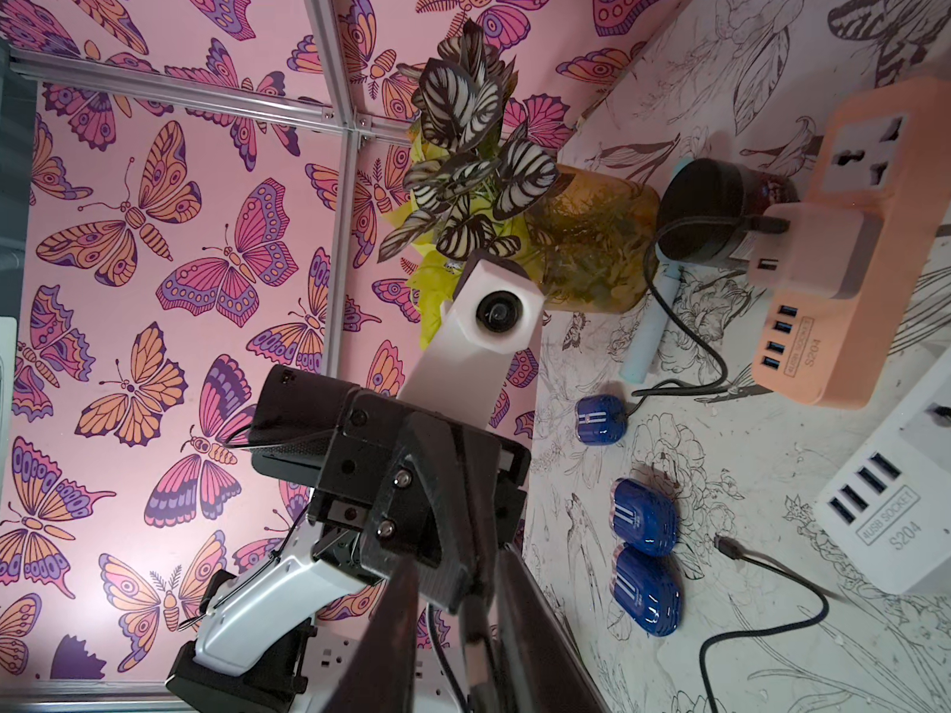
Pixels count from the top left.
Determine the axial distance between the fingertips and the peach plastic power strip seen at (823, 347). I need it in centimetres.
13.9
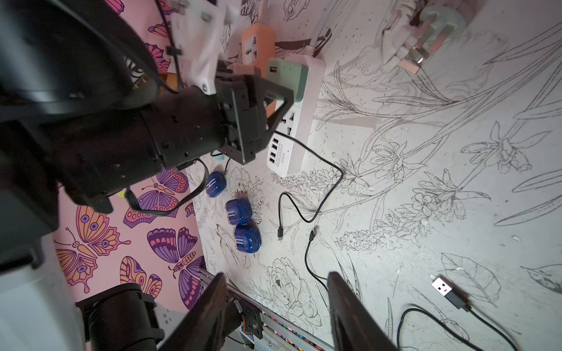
Determine the axial distance between the fingertips and the green charger seen at (287, 73). I need it in centimetres.
18.8
